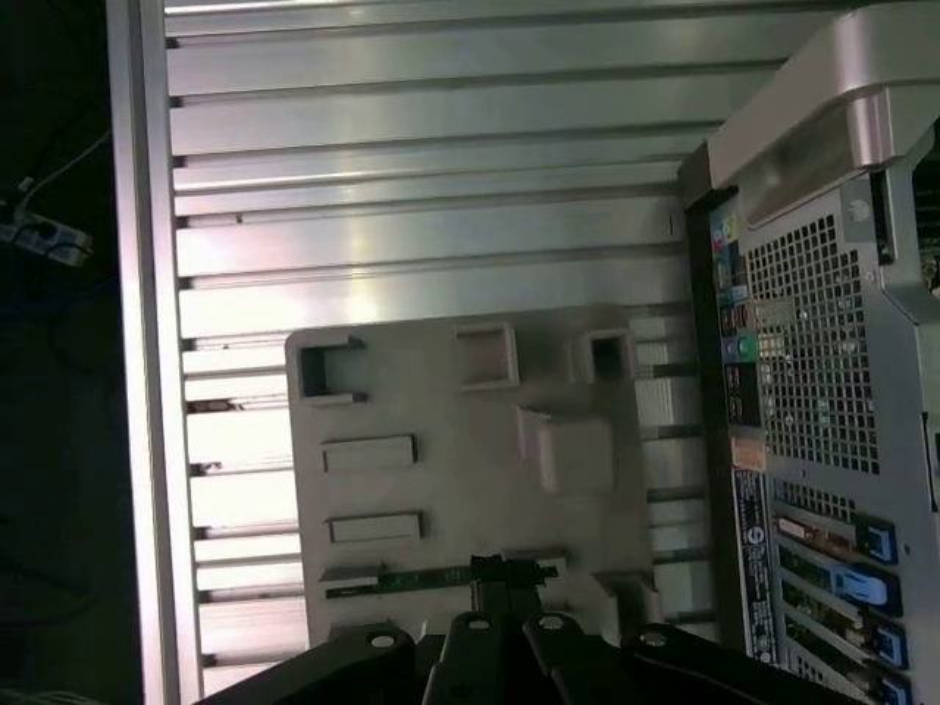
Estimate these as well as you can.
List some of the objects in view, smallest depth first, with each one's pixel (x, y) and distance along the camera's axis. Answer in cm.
- silver computer case: [824, 188]; 24.8 cm
- gray plastic tray: [441, 442]; 36.2 cm
- white power strip: [62, 244]; 117.3 cm

